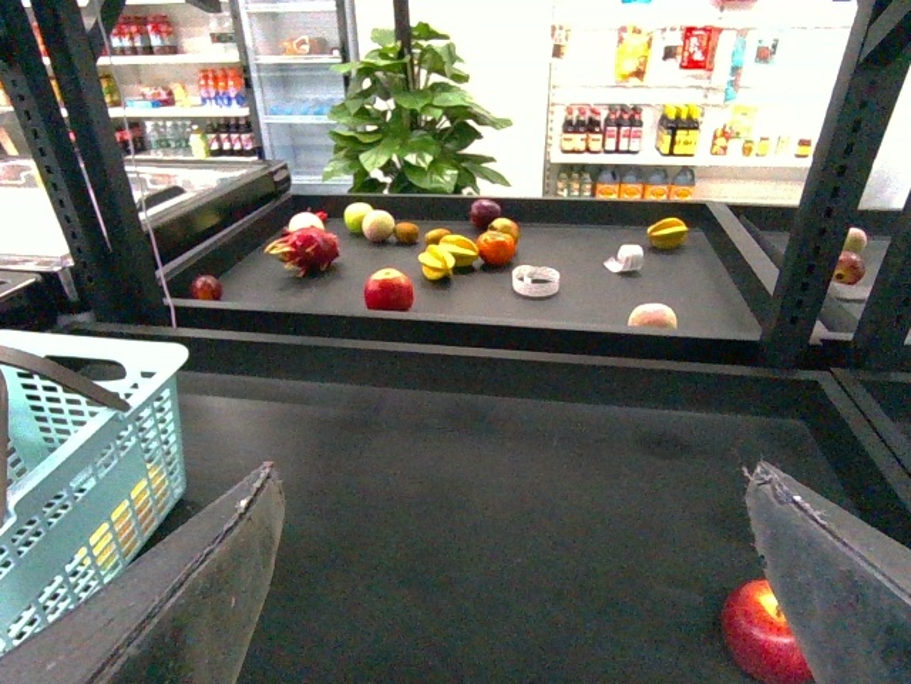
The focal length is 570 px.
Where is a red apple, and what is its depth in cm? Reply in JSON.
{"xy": [387, 288], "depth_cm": 106.2}
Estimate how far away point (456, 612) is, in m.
0.550
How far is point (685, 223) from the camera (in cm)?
147.3
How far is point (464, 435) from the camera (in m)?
0.776
